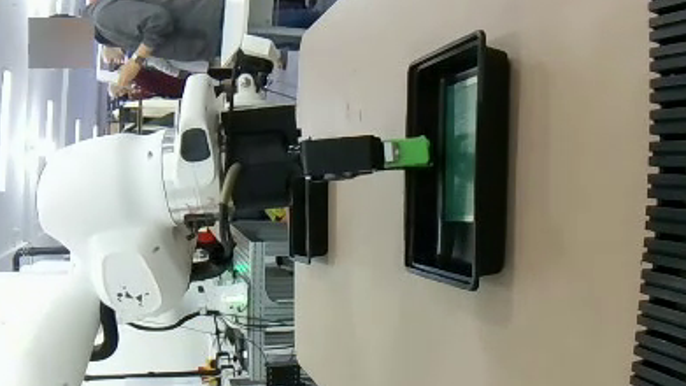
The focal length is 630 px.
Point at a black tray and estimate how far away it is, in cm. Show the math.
Pixel: (458, 85)
Opposite edges: (457, 41), (457, 285)
Span in the image = 285 - 41 = 244 px
Real span ≈ 19.2 cm
Depth = focal length · real span / span in the image = 630 · 19.2 / 244 = 49.6 cm
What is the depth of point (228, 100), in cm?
50.7
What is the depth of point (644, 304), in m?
0.302
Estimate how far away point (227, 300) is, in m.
2.793
